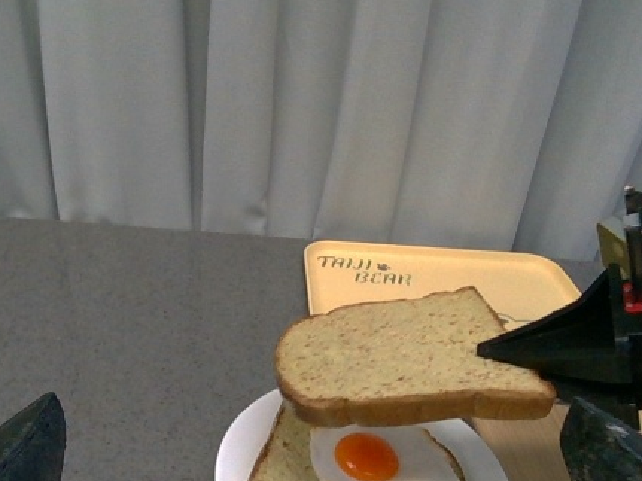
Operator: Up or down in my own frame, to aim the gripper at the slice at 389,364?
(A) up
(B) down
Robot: (B)
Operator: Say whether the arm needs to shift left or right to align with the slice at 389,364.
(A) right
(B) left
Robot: (A)
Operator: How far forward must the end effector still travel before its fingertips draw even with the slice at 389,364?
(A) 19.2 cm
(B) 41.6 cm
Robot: (A)
